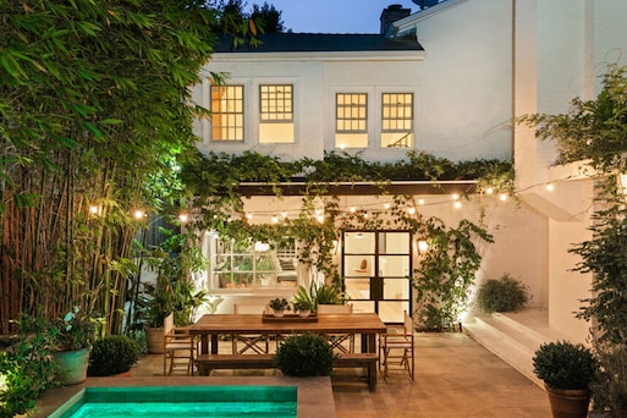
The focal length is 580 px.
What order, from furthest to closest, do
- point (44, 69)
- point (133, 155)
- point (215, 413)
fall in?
1. point (133, 155)
2. point (215, 413)
3. point (44, 69)

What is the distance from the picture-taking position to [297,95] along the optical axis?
10.5 m

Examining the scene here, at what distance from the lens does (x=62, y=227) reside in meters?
6.37

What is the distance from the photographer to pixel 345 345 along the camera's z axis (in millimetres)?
9553

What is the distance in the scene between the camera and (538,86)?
9.00m

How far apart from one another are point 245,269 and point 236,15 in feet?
21.7

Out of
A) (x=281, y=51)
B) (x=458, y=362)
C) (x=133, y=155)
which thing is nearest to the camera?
(x=133, y=155)

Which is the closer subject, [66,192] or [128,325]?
[66,192]

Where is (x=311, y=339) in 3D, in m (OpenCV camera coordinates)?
(-0.03, 1.46, 6.49)

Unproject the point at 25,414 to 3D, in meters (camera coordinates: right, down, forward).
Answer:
(-2.52, 1.80, 5.07)

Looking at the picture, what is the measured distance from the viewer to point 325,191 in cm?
1033

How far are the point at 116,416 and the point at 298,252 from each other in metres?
6.03

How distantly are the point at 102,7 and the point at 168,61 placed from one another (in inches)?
54.6

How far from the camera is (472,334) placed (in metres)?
10.3

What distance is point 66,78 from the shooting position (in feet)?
13.2

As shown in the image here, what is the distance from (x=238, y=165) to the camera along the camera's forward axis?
1020 cm

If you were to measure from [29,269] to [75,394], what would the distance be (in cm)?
153

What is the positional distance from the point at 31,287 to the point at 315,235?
5707 mm

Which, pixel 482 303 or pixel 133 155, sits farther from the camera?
pixel 482 303

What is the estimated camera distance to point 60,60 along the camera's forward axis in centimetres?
454

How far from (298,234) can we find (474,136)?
12.3 feet

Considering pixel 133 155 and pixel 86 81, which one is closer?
pixel 86 81

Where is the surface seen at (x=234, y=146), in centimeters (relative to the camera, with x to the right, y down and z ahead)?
(-146, -116, 1063)
